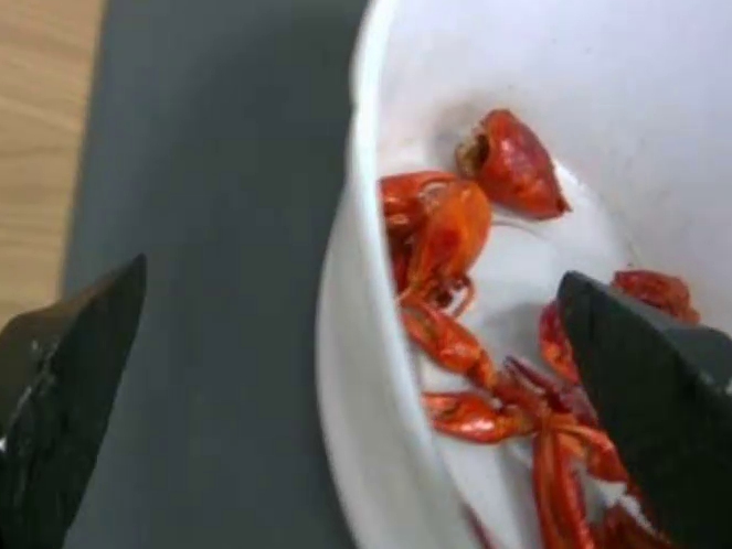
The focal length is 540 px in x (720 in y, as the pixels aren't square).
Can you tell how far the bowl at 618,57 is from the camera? 8.8 in
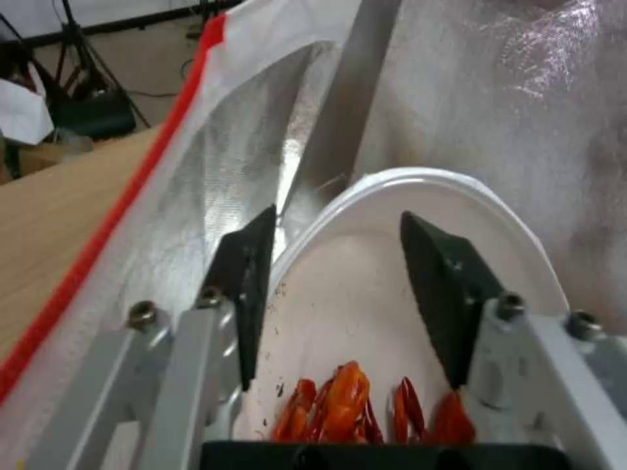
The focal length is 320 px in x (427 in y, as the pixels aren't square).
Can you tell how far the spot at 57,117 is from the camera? 63.5 in
